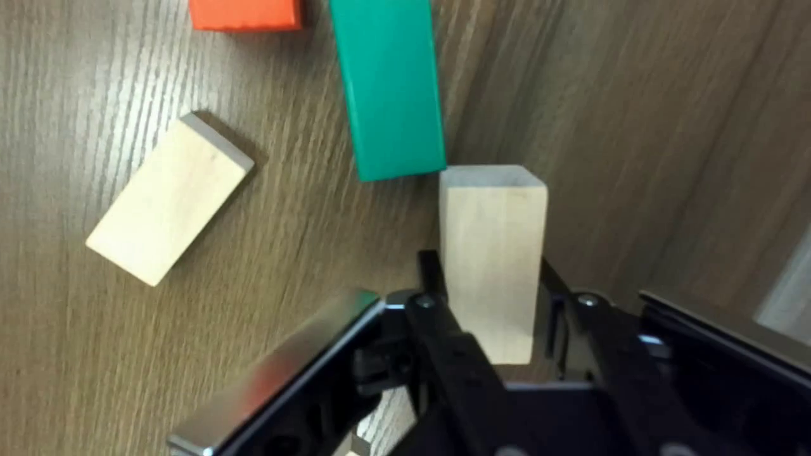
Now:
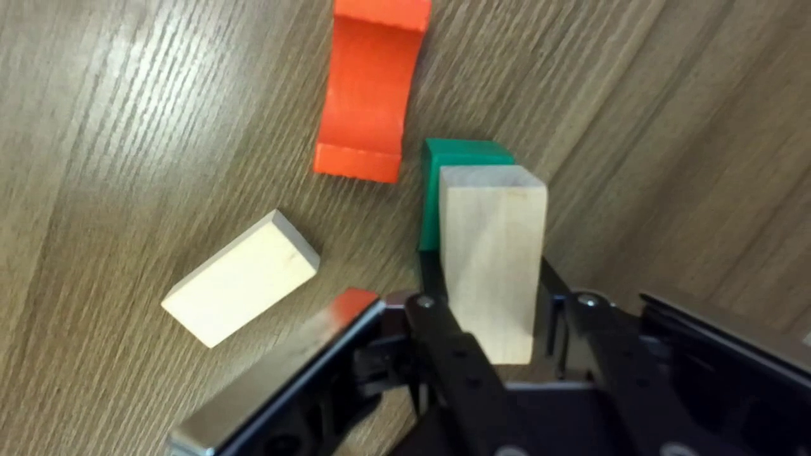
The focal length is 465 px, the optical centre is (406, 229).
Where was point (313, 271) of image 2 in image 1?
[242, 171]
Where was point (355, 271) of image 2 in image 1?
[299, 172]
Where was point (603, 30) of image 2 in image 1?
out of view
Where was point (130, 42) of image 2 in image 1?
out of view
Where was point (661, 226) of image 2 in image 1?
[642, 46]
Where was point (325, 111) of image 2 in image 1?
out of view
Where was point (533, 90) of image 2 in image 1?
out of view
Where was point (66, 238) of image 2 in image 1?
out of view
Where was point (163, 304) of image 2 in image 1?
[88, 242]
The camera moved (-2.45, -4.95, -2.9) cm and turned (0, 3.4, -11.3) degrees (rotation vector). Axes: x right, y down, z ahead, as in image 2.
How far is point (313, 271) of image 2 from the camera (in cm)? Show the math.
Same point in image 1: (242, 171)
Lens distortion: small
Without the rotation = (242, 171) rotated by (0, -3.4, 11.3) degrees = (225, 135)
Shift in y = 135 - 271 = -136 px
Pixels from centre = 135 - 229 = -94 px
Depth = (focal length * move down - pixels from centre * move ahead) / shift = (465 * (-4.95) - (-94) * (-2.9)) / (-136) = (-2301.75 - 272.6) / (-136) = -2574.35 / (-136) = 18.9 cm
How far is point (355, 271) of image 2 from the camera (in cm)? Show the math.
Same point in image 1: (299, 172)
Lens distortion: small
Without the rotation = (299, 172) rotated by (0, -3.4, 11.3) degrees = (283, 148)
Shift in y = 148 - 271 = -123 px
Pixels from centre = 148 - 229 = -81 px
Depth = (focal length * move down - pixels from centre * move ahead) / shift = (465 * (-4.95) - (-81) * (-2.9)) / (-123) = (-2301.75 - 234.9) / (-123) = -2536.65 / (-123) = 20.6 cm
